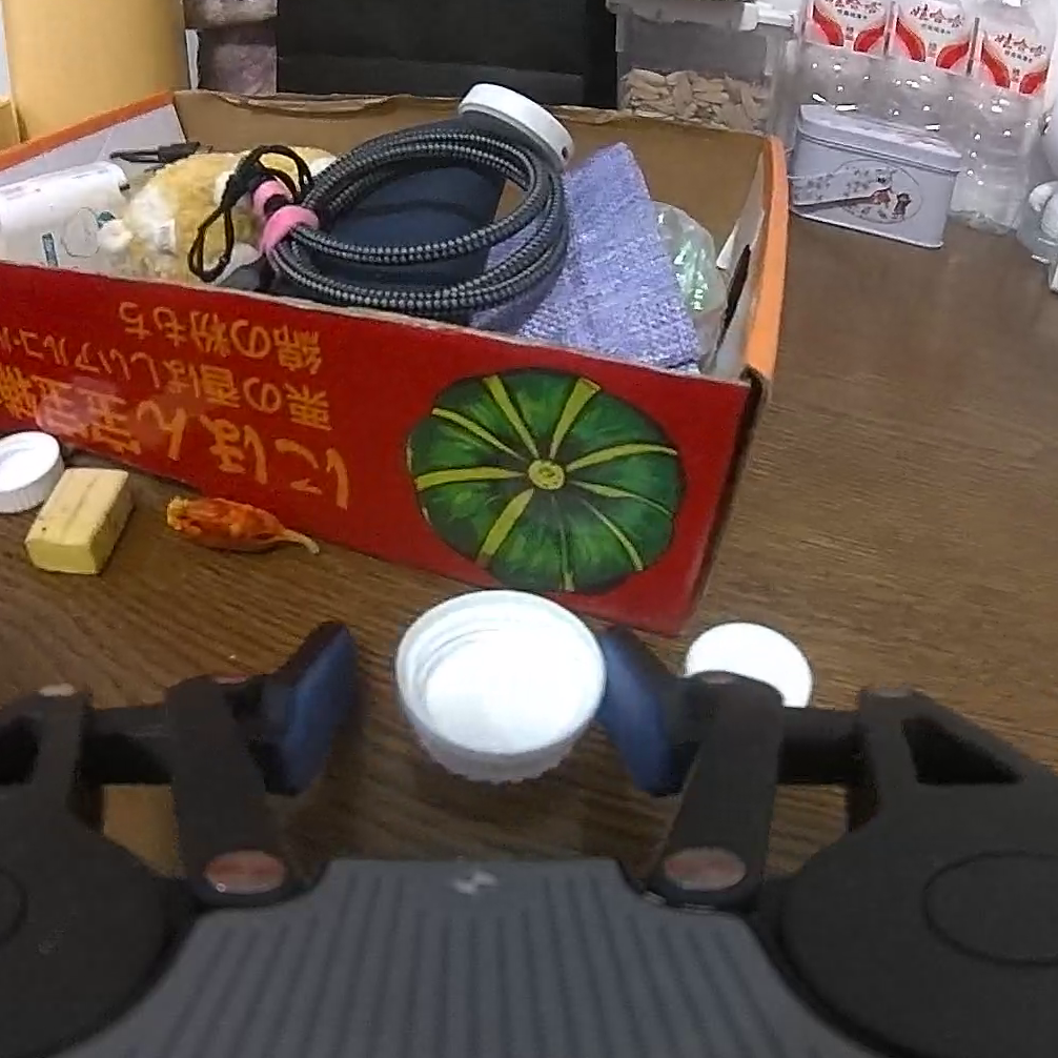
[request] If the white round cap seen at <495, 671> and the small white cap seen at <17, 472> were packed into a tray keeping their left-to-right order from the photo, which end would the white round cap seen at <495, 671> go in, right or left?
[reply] right
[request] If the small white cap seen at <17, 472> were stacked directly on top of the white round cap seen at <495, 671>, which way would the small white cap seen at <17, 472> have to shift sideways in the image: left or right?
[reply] right
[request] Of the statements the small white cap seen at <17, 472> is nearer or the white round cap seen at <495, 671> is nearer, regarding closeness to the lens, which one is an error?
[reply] the small white cap is nearer
